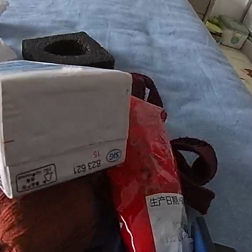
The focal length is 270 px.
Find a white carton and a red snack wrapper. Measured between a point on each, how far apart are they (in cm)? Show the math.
White carton: pixel (44, 122), depth ~ 7.6 cm
Red snack wrapper: pixel (154, 191), depth ~ 11.3 cm
Gap in the image plane ~ 4.1 cm
Depth gap = 11.3 - 7.6 = 3.7 cm
Straight-line distance = sqrt(gap in the image plane**2 + depth gap**2) = sqrt(4.1**2 + 3.7**2) = 5.5 cm
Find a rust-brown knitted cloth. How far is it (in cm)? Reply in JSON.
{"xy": [27, 231], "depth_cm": 8.1}
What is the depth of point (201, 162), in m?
0.157
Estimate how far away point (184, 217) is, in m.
0.115
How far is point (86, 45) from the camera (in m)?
0.225
